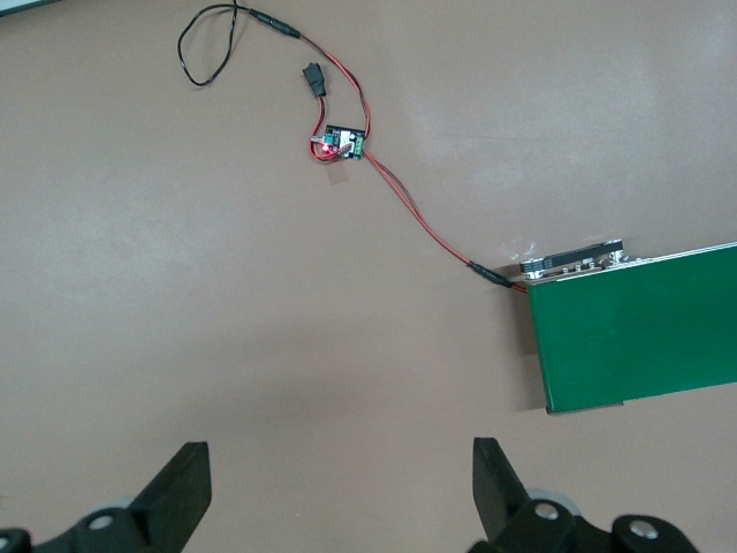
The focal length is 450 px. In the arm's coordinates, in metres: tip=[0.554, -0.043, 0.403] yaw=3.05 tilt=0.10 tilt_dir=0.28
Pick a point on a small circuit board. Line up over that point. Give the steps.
Small circuit board: at (339, 138)
Spot straight below the gripper: (394, 290)
Error right in the image ≈ -0.066 m
Error up in the image ≈ 0.189 m
Image right, in the arm's axes = (cos(yaw), sin(yaw)) = (cos(3.05), sin(3.05)) = (-0.996, 0.091)
Image up, in the arm's axes = (-sin(yaw), cos(yaw)) = (-0.091, -0.996)
Move = error right × image right + error up × image up = -0.066 × (-0.996, 0.091) + 0.189 × (-0.091, -0.996) = (0.049, -0.194) m
Goal = tip + move = (0.554, -0.043) + (0.049, -0.194) = (0.603, -0.237) m
Distance to move = √(0.049² + (-0.194)²) = 0.200 m
Lined up to begin with (within 0.02 m)? 0.200 ≥ 0.02, so no
